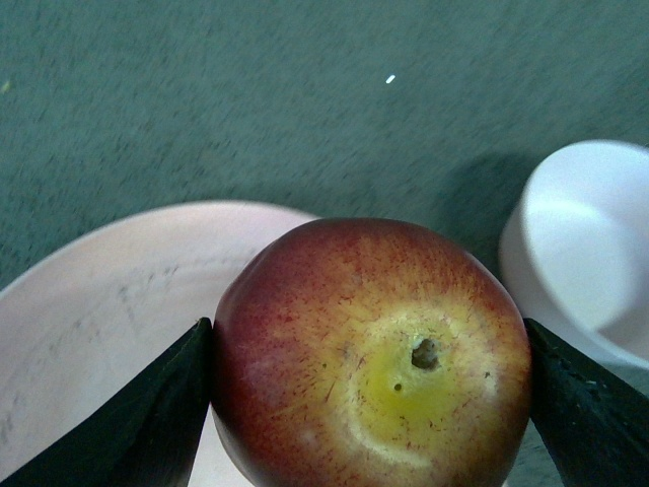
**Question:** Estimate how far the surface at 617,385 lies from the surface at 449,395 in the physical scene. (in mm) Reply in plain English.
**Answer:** 31mm or so.

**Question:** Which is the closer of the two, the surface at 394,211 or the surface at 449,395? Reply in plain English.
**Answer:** The surface at 449,395 is closer to the camera.

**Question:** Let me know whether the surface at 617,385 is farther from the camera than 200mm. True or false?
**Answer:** False.

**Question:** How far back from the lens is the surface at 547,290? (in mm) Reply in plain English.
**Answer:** 173mm, roughly.

